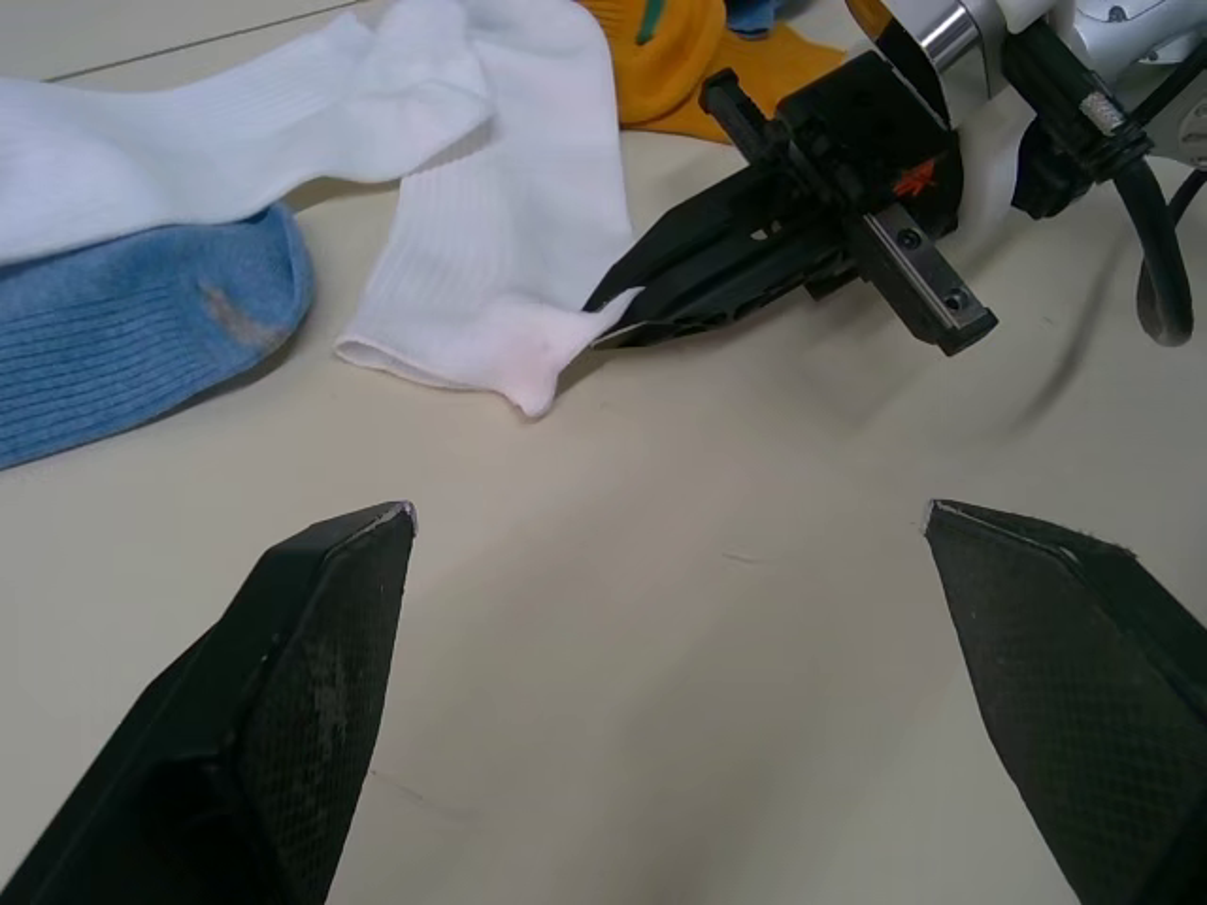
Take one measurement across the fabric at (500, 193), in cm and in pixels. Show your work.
Physical size ≈ 7.6 cm
Endpoints: (423, 170), (630, 233)
Apparent size = √((630 − 423)² + (233 − 170)²) = 216 px
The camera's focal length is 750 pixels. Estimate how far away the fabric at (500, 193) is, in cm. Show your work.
Distance from the camera = focal length × physical size / apparent size = 750 × 7.6 / 216 = 26.4 cm
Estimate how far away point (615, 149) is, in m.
0.276
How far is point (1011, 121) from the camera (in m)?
0.187
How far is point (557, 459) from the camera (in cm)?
20.2
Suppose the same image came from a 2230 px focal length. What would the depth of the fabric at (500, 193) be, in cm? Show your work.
Distance from the camera = focal length × physical size / apparent size = 2230 × 7.6 / 216 = 78.5 cm
